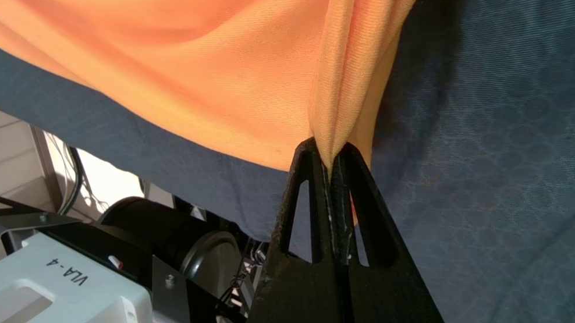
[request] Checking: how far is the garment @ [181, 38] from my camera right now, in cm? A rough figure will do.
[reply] Around 14 centimetres.
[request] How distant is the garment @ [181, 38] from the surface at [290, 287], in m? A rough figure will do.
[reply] Around 0.11 metres.
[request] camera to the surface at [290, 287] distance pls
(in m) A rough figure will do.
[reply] Around 0.08 metres.
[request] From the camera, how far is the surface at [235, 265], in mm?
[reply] Around 524 millimetres.
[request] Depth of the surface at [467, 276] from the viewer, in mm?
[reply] Around 146 millimetres.
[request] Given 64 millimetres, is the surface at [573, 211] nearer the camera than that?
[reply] No.
